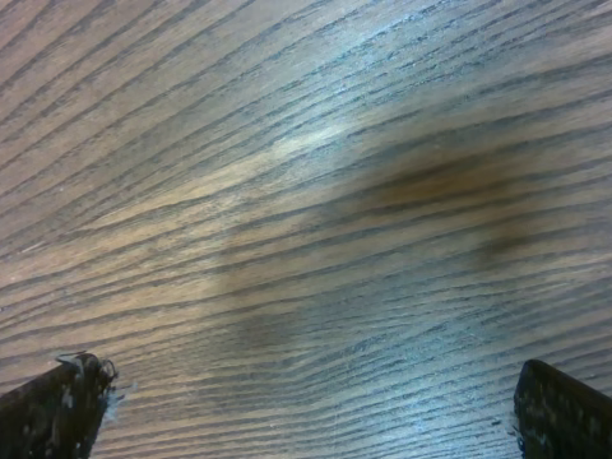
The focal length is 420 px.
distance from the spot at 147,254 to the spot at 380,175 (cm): 9.2
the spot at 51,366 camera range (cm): 18.3
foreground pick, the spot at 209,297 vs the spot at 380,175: spot at 380,175
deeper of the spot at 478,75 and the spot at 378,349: spot at 378,349
